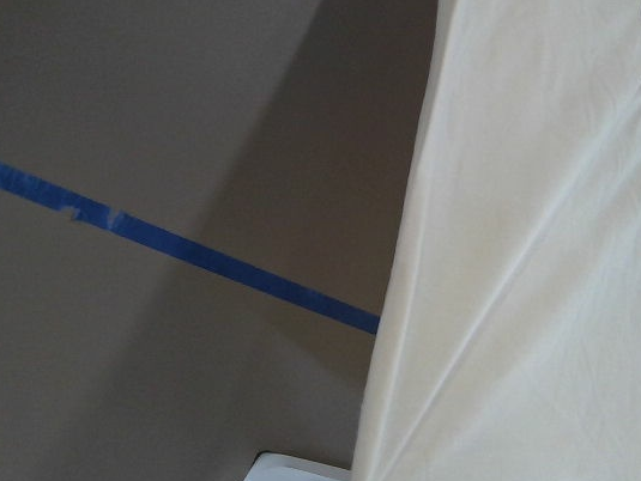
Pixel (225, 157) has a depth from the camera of 256 millimetres.
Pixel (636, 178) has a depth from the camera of 286 millimetres.
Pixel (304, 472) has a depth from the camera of 291 millimetres.
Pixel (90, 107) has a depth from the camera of 235 millimetres.
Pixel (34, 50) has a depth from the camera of 224 millimetres.
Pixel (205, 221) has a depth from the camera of 259 millimetres.
